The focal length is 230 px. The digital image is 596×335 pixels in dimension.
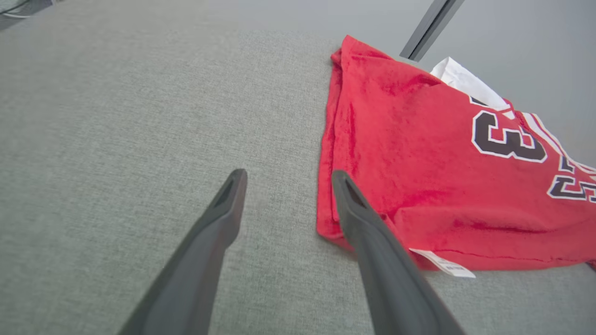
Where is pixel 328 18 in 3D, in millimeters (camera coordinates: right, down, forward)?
(83, -373, 595)

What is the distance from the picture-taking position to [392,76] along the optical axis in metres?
0.25

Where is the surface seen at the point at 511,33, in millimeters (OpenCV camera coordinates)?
(546, -321, 549)

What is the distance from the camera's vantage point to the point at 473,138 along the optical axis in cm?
21.2

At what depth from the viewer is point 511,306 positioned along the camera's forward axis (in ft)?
0.53

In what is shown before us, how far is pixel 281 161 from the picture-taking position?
18.2cm

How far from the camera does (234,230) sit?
0.262 feet

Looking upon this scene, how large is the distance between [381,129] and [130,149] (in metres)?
0.21

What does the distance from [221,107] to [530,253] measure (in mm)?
290

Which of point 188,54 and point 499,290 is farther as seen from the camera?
point 188,54

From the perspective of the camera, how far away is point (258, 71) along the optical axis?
24.4cm

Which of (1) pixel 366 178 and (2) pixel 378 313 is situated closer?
(2) pixel 378 313

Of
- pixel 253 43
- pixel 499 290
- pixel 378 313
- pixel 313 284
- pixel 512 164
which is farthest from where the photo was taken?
pixel 253 43

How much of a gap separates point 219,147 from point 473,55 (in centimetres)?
75.0

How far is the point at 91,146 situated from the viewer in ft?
0.52

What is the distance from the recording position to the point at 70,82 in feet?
0.62

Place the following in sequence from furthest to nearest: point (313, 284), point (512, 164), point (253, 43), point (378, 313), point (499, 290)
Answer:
point (253, 43) → point (512, 164) → point (499, 290) → point (313, 284) → point (378, 313)

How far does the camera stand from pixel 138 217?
13.9 cm

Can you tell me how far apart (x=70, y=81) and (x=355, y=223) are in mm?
259

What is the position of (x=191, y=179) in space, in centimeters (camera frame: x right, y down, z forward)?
(-7.4, 1.4, 15.9)

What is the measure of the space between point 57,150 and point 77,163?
2.0 cm

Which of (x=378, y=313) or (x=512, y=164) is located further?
(x=512, y=164)

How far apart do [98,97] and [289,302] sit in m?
0.22
